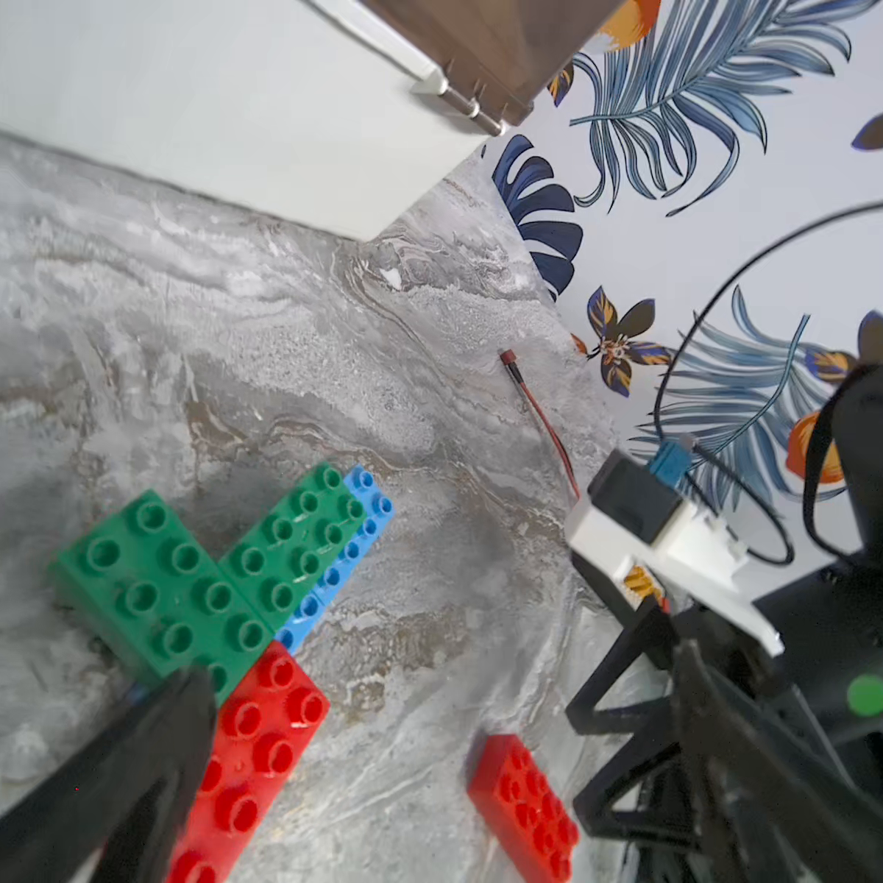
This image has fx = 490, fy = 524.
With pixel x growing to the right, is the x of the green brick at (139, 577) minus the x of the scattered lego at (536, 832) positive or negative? negative
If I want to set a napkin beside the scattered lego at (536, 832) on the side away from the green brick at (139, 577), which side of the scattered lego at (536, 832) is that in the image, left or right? right
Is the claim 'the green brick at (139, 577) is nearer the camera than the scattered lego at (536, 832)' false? no
